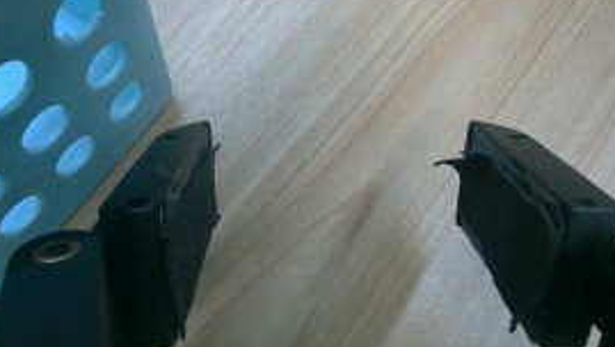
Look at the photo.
- which nearer the spot at x=412, y=119 or the spot at x=590, y=302: The spot at x=590, y=302.
- 3D dist the spot at x=10, y=39 to the spot at x=574, y=186: 8.2 cm.
- which farther the spot at x=10, y=39 or the spot at x=579, y=28: The spot at x=579, y=28.
